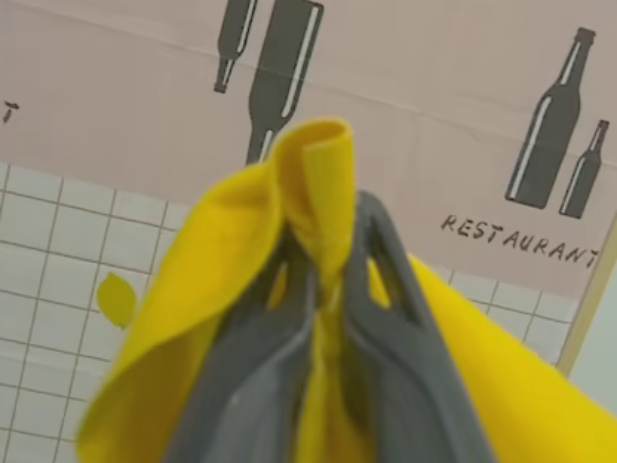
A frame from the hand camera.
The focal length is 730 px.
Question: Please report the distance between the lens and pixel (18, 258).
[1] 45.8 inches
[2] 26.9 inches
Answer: 2

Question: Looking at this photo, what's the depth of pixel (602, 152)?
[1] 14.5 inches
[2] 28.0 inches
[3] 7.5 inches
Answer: 2

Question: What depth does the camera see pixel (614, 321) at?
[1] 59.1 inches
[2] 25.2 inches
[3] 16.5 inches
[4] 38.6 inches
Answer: 4

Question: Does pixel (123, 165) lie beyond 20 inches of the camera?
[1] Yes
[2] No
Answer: 1

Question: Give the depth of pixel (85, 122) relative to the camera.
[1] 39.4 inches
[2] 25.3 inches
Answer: 2

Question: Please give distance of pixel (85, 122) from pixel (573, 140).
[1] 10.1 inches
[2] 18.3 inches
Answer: 2

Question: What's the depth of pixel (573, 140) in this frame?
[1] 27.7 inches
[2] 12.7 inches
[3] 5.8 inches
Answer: 1

